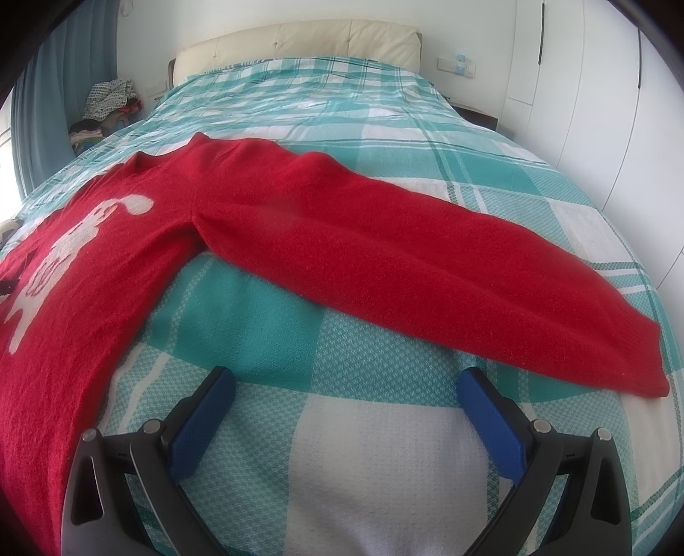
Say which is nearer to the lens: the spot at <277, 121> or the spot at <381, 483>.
The spot at <381, 483>.
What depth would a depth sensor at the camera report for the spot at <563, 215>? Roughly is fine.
Roughly 159 millimeters.
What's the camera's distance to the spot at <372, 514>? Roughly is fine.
Roughly 63 millimeters.
